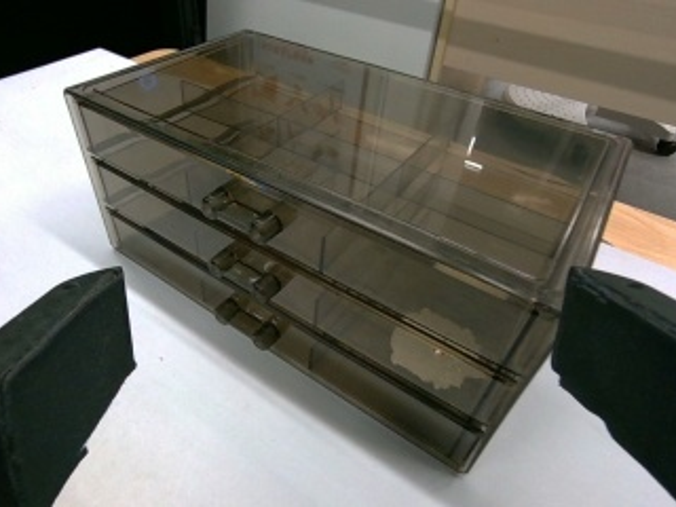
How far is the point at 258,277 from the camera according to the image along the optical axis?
0.653ft

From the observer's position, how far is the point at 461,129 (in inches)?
9.24

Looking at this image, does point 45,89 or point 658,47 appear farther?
point 658,47

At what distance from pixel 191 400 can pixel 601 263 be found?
26.6 cm

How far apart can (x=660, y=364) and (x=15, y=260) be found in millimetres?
313

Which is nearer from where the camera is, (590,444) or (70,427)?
(70,427)

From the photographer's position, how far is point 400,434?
0.685 feet

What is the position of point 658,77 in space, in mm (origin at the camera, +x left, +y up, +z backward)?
(-744, 412, -1128)

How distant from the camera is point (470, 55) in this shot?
127.6cm

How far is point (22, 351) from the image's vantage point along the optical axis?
0.196 ft

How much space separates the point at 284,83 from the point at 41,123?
10.07 inches

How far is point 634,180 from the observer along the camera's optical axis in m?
1.569

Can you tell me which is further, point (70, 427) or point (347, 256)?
point (347, 256)

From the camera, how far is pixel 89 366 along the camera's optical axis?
2.95 inches

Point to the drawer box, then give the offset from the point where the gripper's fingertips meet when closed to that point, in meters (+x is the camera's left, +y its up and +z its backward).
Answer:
(330,222), offset (0.003, 0.017, -0.048)

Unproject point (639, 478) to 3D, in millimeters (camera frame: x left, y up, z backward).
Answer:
(-128, -96, -206)

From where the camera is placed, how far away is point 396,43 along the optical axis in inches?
52.36

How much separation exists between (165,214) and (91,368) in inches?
6.21
